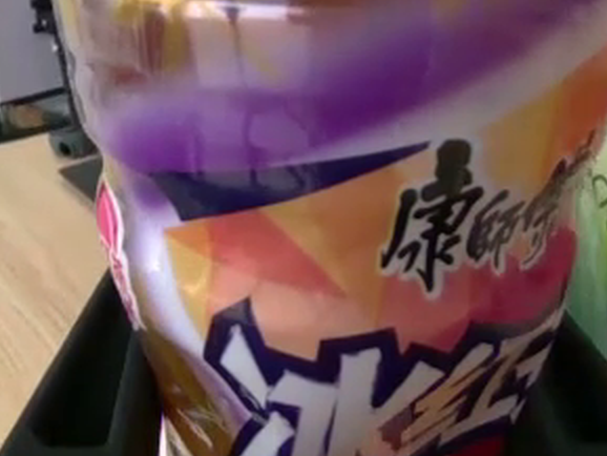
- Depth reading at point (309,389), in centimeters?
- 6.9 cm
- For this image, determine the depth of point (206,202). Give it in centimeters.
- 6.2 cm
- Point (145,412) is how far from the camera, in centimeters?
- 8.6 cm
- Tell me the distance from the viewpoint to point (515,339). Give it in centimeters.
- 7.3 cm
